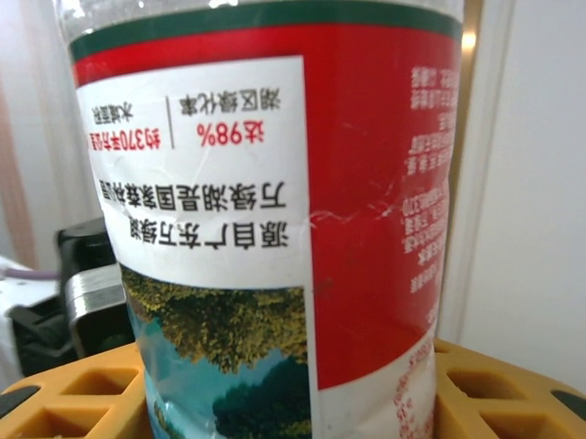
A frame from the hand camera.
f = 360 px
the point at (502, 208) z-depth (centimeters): 71.9
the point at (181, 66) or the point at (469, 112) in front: point at (181, 66)
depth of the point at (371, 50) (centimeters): 4.6
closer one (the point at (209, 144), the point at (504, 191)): point at (209, 144)
